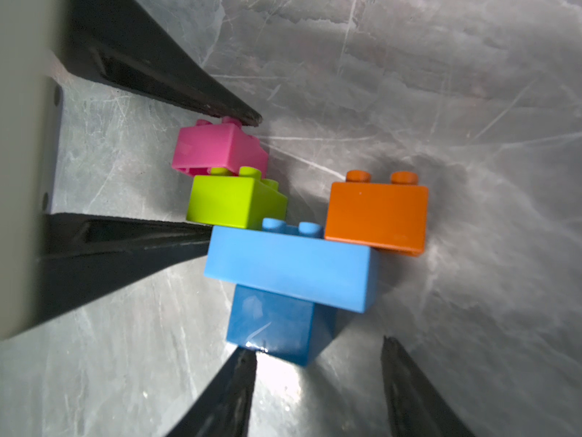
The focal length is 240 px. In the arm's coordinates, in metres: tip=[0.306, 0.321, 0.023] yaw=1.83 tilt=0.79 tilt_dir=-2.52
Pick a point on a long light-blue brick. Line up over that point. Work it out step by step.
Long light-blue brick: at (291, 273)
Going straight down, the gripper lands at: (313, 352)
Offset right in the picture ≈ 0.001 m
Offset up in the picture ≈ 0.027 m
Picture right, in the arm's axes = (cos(yaw), sin(yaw)) = (cos(1.83), sin(1.83)) = (-0.256, 0.967)
Picture up, in the arm's axes = (-sin(yaw), cos(yaw)) = (-0.967, -0.256)
Move = offset right * picture right + offset up * picture up = 0.001 * (-0.256, 0.967) + 0.027 * (-0.967, -0.256) = (-0.026, -0.006) m
New position = tip + move = (0.306, 0.321) + (-0.026, -0.006) = (0.280, 0.315) m
Distance to move = sqrt((-0.026)^2 + (-0.006)^2) = 0.027 m
Lined up before moving (within 0.02 m)? 0.027 >= 0.02, so no
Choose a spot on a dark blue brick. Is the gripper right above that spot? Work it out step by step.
Dark blue brick: at (272, 326)
Going straight down, the gripper lands at: (313, 352)
Offset right in the picture ≈ -0.006 m
Offset up in the picture ≈ 0.011 m
Picture right, in the arm's axes = (cos(yaw), sin(yaw)) = (cos(1.83), sin(1.83)) = (-0.256, 0.967)
Picture up, in the arm's axes = (-sin(yaw), cos(yaw)) = (-0.967, -0.256)
Move = offset right * picture right + offset up * picture up = -0.006 * (-0.256, 0.967) + 0.011 * (-0.967, -0.256) = (-0.009, -0.009) m
New position = tip + move = (0.306, 0.321) + (-0.009, -0.009) = (0.297, 0.312) m
Distance to move = sqrt((-0.009)^2 + (-0.009)^2) = 0.013 m
Lined up (within 0.02 m)? 0.013 < 0.02, so yes
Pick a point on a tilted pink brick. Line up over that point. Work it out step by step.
Tilted pink brick: at (219, 152)
Going straight down, the gripper lands at: (313, 352)
Offset right in the picture ≈ -0.031 m
Offset up in the picture ≈ 0.072 m
Picture right, in the arm's axes = (cos(yaw), sin(yaw)) = (cos(1.83), sin(1.83)) = (-0.256, 0.967)
Picture up, in the arm's axes = (-sin(yaw), cos(yaw)) = (-0.967, -0.256)
Move = offset right * picture right + offset up * picture up = -0.031 * (-0.256, 0.967) + 0.072 * (-0.967, -0.256) = (-0.062, -0.048) m
New position = tip + move = (0.306, 0.321) + (-0.062, -0.048) = (0.244, 0.273) m
Distance to move = sqrt((-0.062)^2 + (-0.048)^2) = 0.078 m
Lined up before moving (within 0.02 m)? 0.078 >= 0.02, so no
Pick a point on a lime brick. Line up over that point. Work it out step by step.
Lime brick: at (235, 201)
Going straight down, the gripper lands at: (313, 352)
Offset right in the picture ≈ -0.024 m
Offset up in the picture ≈ 0.052 m
Picture right, in the arm's axes = (cos(yaw), sin(yaw)) = (cos(1.83), sin(1.83)) = (-0.256, 0.967)
Picture up, in the arm's axes = (-sin(yaw), cos(yaw)) = (-0.967, -0.256)
Move = offset right * picture right + offset up * picture up = -0.024 * (-0.256, 0.967) + 0.052 * (-0.967, -0.256) = (-0.044, -0.037) m
New position = tip + move = (0.306, 0.321) + (-0.044, -0.037) = (0.262, 0.284) m
Distance to move = sqrt((-0.044)^2 + (-0.037)^2) = 0.057 m
Lined up before moving (within 0.02 m)? 0.057 >= 0.02, so no
